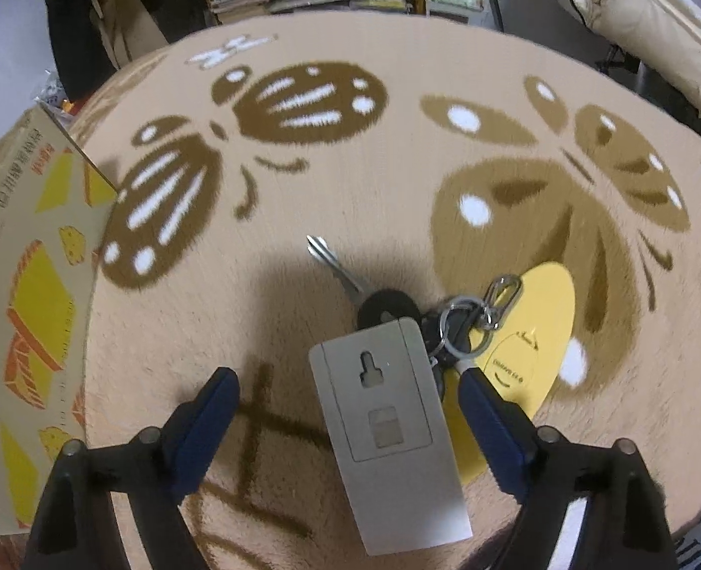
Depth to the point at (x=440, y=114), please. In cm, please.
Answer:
I'd say 19.3cm.
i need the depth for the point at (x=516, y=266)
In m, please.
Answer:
The point at (x=516, y=266) sits about 0.152m away.
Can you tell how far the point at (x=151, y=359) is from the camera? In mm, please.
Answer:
Roughly 140mm.
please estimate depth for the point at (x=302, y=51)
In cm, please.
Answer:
Somewhere near 23.2cm.
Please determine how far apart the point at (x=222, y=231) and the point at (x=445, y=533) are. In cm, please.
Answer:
I'd say 18.9cm.
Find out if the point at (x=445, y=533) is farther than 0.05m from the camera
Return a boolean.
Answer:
True
